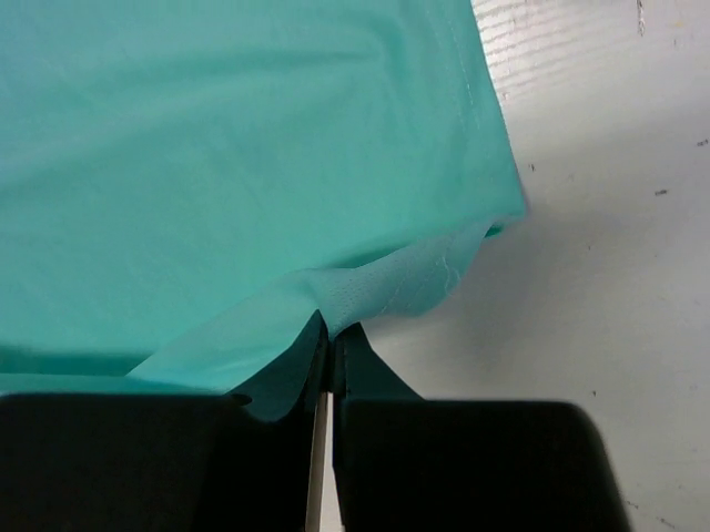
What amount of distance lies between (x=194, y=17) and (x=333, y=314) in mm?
165

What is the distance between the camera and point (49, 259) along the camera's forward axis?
27.8 cm

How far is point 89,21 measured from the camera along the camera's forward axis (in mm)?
218

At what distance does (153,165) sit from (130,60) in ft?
0.173

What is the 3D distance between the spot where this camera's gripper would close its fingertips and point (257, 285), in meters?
0.104

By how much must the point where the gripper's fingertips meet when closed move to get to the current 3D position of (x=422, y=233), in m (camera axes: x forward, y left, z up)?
(0.058, -0.038, 0.035)

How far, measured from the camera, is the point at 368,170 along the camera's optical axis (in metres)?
0.204

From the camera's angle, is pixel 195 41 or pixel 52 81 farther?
pixel 52 81

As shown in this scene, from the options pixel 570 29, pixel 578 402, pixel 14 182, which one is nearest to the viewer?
pixel 570 29

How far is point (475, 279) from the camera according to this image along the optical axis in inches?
8.17

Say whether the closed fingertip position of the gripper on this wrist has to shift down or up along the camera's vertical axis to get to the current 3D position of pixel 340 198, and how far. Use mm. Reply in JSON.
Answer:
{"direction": "up", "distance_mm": 53}

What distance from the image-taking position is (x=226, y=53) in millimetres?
204

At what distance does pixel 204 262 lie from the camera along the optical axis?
0.806ft

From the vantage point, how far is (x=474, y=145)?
18.9 cm

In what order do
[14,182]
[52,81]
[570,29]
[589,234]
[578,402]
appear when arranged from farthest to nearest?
[14,182] > [52,81] > [578,402] > [589,234] > [570,29]

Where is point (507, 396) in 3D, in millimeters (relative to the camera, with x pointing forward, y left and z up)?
(222, -78, -64)

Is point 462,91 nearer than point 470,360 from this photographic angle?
Yes

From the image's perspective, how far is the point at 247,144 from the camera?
0.216 m

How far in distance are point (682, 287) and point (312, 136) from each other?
0.582 ft

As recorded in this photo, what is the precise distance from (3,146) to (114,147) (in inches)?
3.19

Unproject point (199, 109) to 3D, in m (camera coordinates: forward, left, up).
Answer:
(0.217, 0.079, 0.082)

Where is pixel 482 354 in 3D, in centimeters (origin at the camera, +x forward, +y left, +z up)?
(21.9, -6.4, -4.1)

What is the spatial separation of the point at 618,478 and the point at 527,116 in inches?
7.35

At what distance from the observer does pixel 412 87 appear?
0.188 metres

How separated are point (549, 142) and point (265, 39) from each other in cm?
13.4

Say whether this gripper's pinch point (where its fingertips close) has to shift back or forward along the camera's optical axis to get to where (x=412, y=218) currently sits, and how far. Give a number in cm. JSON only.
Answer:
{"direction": "forward", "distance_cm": 5.7}

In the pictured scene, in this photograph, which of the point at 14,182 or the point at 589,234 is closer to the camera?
the point at 589,234
